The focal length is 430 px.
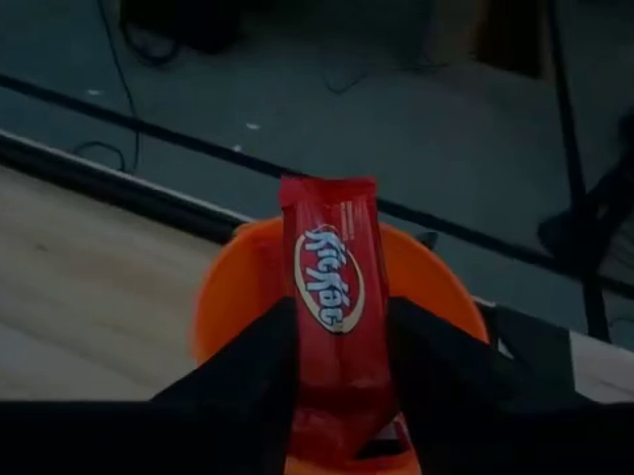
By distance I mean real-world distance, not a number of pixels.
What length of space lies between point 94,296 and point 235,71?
1995 mm

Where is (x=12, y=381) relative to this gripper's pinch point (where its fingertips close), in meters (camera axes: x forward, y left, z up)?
(0.163, 0.207, -0.075)

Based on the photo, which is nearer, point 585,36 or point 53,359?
point 53,359

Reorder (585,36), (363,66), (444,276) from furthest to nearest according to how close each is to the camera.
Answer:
(585,36) > (363,66) > (444,276)

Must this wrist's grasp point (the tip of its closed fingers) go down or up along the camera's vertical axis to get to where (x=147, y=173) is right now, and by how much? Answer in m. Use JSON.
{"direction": "up", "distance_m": 0.255}

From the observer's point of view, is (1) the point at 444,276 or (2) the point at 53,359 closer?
(1) the point at 444,276

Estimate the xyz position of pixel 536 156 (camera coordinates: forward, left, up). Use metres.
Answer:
(2.023, -1.025, 0.379)

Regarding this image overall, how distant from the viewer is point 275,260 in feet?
0.774

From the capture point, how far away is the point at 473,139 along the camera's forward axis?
2.034 m

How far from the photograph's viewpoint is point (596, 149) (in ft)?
7.038

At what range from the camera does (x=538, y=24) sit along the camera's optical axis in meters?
3.119

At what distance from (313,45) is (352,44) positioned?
238 mm

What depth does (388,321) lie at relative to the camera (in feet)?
0.326

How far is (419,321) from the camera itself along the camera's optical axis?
8.9cm

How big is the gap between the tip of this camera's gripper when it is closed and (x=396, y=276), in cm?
14.6

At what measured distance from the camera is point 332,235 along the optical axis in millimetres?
105

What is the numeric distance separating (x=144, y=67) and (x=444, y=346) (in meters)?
2.270

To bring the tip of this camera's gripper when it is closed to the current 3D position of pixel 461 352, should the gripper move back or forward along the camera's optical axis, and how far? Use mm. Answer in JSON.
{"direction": "back", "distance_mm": 35}

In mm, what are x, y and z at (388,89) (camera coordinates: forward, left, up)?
(2217, -368, 762)

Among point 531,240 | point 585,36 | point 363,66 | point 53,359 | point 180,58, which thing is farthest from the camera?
point 585,36

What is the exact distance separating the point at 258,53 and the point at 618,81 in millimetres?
2231

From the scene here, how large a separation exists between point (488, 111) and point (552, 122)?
35.2 cm

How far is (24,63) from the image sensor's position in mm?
1900

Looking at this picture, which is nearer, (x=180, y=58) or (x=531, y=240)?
(x=531, y=240)

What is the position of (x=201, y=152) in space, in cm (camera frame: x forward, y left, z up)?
(168.7, 45.6, 33.6)

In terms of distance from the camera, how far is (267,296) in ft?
0.782

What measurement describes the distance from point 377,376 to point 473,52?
299.4cm
